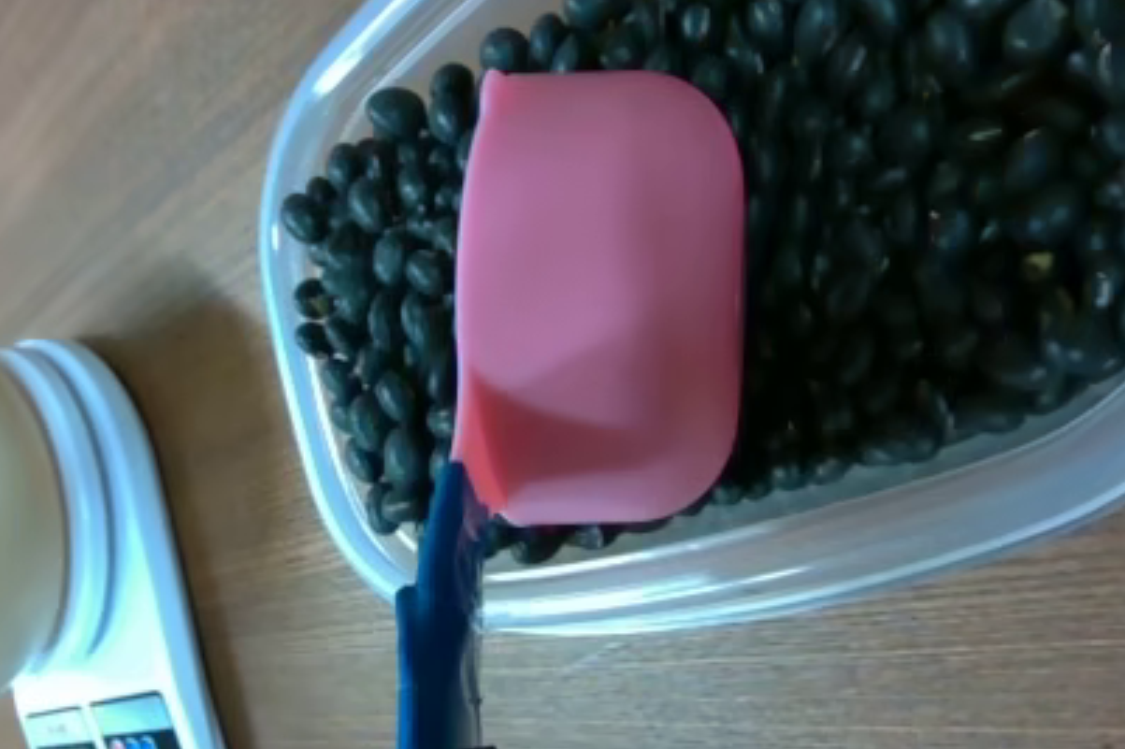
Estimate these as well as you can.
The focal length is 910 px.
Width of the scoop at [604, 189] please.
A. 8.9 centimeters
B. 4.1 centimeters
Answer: B.
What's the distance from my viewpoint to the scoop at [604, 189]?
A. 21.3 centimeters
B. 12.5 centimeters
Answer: B.
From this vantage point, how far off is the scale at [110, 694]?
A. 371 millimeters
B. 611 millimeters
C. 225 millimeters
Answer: A.
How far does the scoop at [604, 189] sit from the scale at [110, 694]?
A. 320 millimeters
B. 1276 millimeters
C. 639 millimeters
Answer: A.
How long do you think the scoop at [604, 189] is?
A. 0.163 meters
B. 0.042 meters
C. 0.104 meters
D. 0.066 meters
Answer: D.
